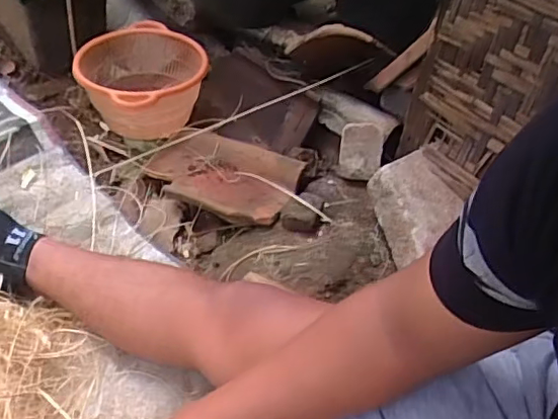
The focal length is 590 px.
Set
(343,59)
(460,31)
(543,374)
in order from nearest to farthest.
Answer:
(543,374) < (460,31) < (343,59)

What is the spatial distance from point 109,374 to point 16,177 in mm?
469

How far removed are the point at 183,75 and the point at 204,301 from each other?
0.687 metres

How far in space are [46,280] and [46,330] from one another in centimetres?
7.0

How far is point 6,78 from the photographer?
4.037 ft

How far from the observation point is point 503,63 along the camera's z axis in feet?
2.683

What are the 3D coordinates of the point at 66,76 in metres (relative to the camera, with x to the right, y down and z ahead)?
(-0.459, -0.287, 1.264)

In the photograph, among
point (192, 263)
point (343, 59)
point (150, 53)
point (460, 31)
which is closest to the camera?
point (460, 31)

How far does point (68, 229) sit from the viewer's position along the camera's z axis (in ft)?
3.247

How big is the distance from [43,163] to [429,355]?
2.786 ft

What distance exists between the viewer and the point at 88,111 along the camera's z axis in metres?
1.200

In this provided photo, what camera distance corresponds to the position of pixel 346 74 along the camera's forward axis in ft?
3.642

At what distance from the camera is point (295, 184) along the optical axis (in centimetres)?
103.1

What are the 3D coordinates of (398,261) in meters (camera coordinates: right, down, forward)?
(0.186, 0.081, 0.911)

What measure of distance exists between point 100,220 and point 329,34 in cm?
52.1

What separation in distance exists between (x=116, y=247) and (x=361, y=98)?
53.2 centimetres

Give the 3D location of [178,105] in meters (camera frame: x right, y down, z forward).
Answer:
(-0.184, -0.191, 1.076)

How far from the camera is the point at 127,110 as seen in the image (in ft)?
3.493

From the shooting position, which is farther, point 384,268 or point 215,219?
point 215,219

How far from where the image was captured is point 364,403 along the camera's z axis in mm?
531

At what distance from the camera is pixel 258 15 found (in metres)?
1.280

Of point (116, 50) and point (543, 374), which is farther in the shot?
point (116, 50)

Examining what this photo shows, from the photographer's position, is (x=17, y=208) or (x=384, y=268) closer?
(x=384, y=268)
